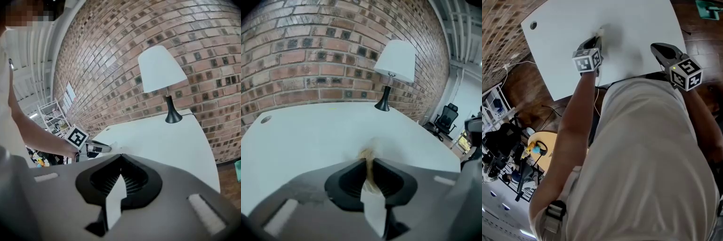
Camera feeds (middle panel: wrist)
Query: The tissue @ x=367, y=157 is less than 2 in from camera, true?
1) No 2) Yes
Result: 1
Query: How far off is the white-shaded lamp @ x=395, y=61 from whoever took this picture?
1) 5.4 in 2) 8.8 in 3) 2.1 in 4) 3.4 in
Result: 2
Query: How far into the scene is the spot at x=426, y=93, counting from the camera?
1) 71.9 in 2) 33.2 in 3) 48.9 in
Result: 2
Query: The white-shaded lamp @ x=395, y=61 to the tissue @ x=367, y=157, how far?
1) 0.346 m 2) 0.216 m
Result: 1
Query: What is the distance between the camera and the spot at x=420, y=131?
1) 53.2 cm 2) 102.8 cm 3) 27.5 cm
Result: 3
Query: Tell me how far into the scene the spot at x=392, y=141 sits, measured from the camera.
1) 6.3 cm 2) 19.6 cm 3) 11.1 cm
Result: 2
